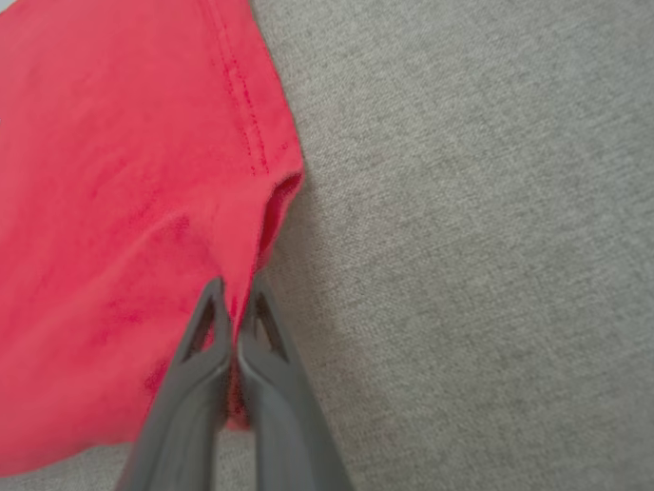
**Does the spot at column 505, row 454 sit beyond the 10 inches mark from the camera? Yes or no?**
No.

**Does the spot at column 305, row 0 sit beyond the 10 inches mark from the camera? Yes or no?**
No.

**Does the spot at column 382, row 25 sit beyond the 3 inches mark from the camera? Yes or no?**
Yes.

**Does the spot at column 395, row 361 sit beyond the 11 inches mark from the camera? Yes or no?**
No.

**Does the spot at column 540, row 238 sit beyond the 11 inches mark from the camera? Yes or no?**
No.

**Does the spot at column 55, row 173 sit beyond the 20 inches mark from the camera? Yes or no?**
No.

